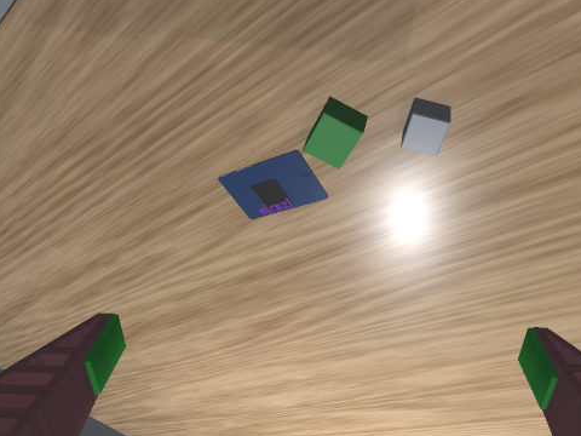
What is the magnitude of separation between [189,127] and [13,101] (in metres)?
0.159

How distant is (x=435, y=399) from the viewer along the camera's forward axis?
0.583m

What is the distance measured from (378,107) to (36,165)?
33.9 centimetres

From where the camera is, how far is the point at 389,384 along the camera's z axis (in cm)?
58.6

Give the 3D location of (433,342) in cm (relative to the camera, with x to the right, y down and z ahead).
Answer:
(16.0, 13.8, 49.4)

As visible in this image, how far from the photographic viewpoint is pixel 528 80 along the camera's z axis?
0.271 meters

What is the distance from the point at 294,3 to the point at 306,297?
1.017ft

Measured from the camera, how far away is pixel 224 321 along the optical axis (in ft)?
1.892

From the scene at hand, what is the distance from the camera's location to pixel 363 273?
1.453ft

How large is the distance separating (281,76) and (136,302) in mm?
397

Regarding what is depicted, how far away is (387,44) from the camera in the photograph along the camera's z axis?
0.919 feet

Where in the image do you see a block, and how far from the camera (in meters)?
(335, 132), 0.310 meters

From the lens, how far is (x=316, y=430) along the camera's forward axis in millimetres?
753

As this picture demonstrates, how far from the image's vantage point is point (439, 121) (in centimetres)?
28.4

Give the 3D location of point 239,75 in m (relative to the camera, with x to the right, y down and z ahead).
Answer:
(-0.036, -0.103, 0.326)

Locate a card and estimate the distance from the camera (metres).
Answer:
(274, 185), 0.391 metres
